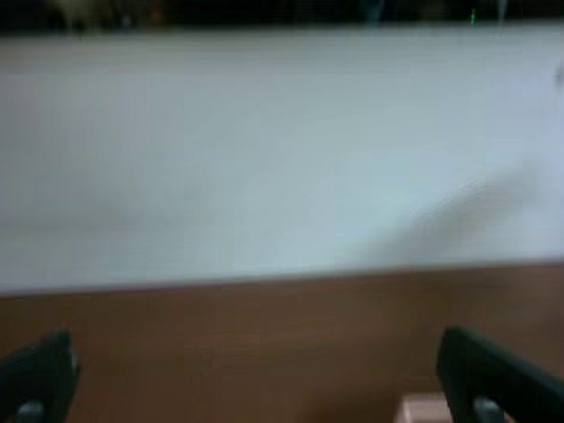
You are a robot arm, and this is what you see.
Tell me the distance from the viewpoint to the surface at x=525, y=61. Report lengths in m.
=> 0.552
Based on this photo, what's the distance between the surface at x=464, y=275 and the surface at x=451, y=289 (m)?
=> 0.054
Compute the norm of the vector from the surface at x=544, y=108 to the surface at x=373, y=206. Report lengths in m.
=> 0.289
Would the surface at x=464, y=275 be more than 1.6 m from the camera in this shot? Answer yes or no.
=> no
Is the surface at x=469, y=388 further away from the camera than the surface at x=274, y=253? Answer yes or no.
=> no
